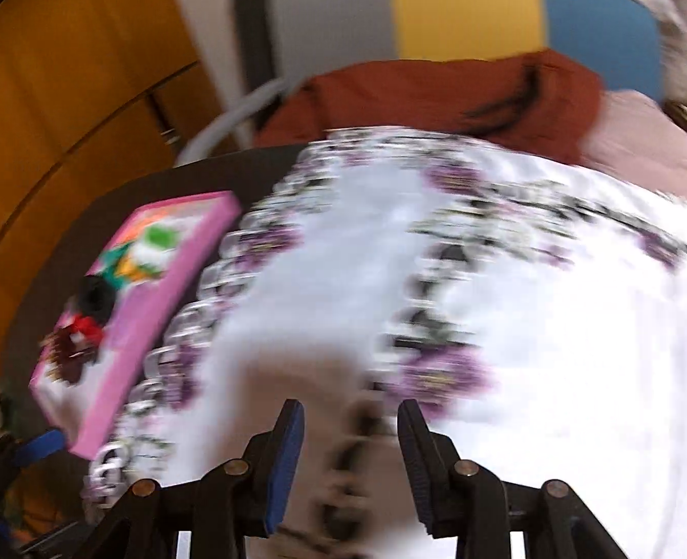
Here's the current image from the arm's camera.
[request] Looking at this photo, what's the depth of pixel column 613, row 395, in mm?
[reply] Depth: 136 mm.
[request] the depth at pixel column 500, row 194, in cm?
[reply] Looks like 26.5 cm.
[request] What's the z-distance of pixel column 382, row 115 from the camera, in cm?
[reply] 51.5 cm.
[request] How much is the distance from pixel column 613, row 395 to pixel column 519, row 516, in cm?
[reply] About 15.4 cm apart.
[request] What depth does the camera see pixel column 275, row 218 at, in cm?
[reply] I'd estimate 29.9 cm.
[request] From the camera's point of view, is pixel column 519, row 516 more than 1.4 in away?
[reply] yep
